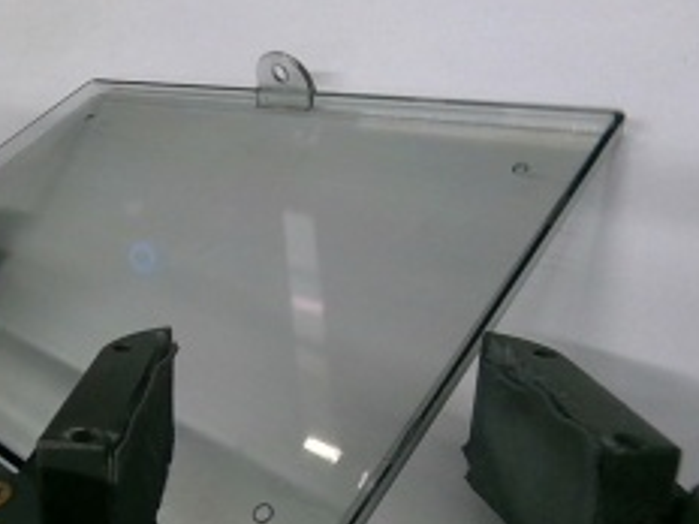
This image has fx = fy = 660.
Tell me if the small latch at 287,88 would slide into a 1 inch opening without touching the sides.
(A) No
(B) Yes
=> (B) Yes
